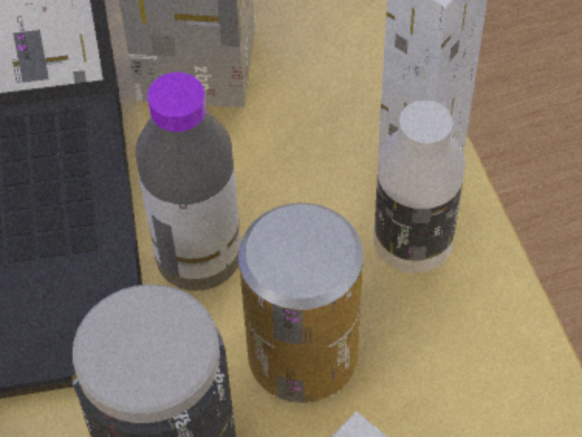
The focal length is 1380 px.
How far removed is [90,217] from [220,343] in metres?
0.204

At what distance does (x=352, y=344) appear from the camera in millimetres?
786

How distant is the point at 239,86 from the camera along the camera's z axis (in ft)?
3.005

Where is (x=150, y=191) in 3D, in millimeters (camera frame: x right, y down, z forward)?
(-78, -15, 781)

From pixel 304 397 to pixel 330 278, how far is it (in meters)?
0.112

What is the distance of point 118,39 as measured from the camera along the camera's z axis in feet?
3.183

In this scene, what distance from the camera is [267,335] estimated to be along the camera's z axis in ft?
2.476

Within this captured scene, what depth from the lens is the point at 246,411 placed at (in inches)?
32.13

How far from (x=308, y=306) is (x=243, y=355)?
129mm

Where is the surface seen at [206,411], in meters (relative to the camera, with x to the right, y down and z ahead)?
(-0.041, 0.095, 0.690)

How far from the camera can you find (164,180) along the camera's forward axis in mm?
764

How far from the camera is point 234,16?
857 millimetres

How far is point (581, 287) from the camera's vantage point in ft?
6.145

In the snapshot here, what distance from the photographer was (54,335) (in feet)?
2.731

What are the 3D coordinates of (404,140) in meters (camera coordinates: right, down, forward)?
(0.064, -0.044, 0.773)
